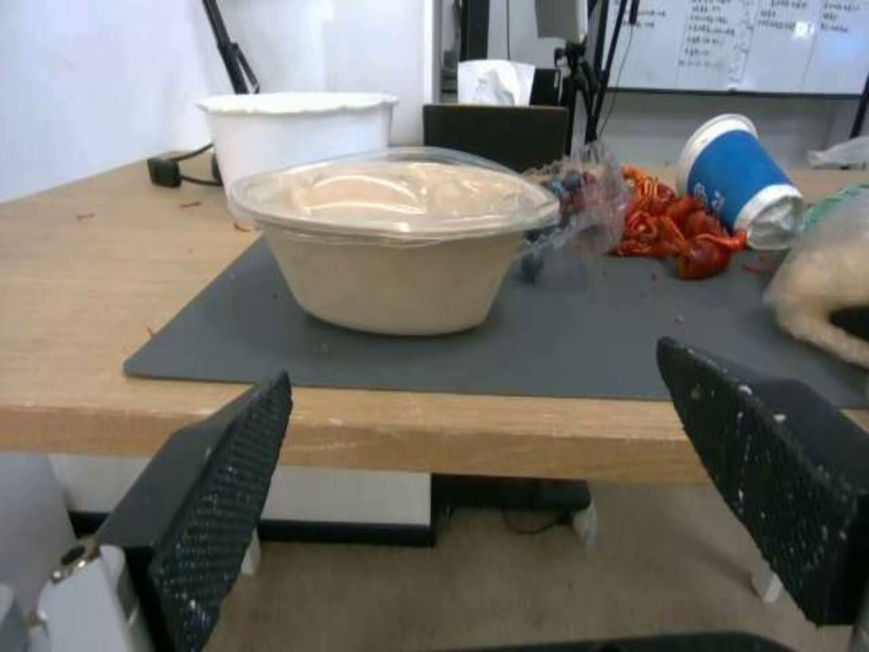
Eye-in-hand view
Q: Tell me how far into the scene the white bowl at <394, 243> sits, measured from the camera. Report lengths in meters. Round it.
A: 0.23
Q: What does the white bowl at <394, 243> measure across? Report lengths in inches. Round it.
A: 7
